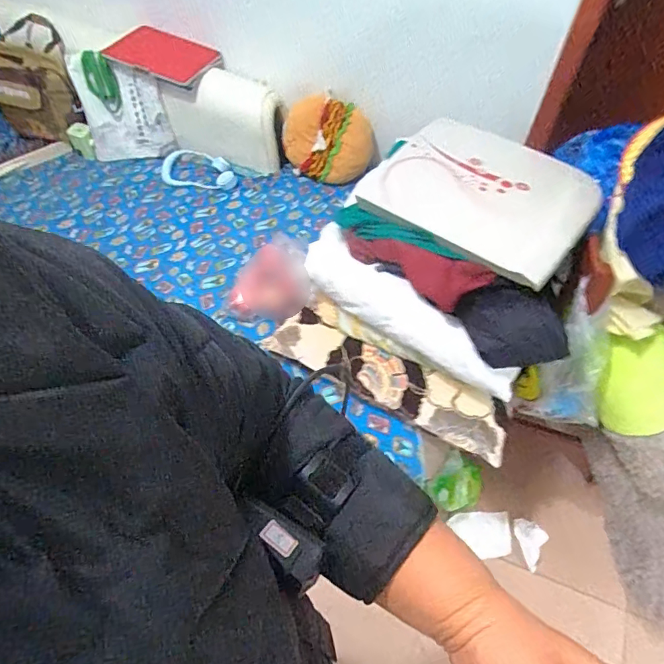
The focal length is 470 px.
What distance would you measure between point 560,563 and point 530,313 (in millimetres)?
1011

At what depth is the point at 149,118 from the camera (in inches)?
62.76

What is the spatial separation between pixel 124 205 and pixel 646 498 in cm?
168.5

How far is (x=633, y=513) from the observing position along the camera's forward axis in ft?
3.57

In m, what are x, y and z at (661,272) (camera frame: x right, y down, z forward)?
(0.527, -0.096, 0.748)

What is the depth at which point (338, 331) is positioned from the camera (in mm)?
1058

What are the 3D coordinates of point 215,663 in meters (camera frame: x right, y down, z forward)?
(-0.072, 0.204, 0.287)

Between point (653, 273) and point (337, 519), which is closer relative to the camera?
point (337, 519)

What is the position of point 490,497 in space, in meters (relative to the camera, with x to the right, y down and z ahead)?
(0.536, 0.560, 1.578)

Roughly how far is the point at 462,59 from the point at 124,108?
3.735 ft

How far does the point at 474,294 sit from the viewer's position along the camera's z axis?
85.5 centimetres

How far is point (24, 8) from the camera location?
1.83 metres

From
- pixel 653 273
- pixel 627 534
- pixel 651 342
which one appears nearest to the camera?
pixel 653 273

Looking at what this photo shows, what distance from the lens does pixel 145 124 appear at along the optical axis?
5.276 feet

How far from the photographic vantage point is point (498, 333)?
0.81 m

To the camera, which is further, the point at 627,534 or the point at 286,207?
the point at 286,207

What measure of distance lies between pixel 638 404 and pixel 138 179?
1.57 m

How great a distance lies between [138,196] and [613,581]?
6.063 feet

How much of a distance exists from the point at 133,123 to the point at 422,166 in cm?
116.8

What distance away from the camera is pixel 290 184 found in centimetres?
151.1

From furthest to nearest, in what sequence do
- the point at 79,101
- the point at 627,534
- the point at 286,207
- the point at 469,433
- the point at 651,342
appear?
the point at 79,101, the point at 286,207, the point at 627,534, the point at 469,433, the point at 651,342

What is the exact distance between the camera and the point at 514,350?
82.8 centimetres

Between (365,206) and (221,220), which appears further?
(221,220)
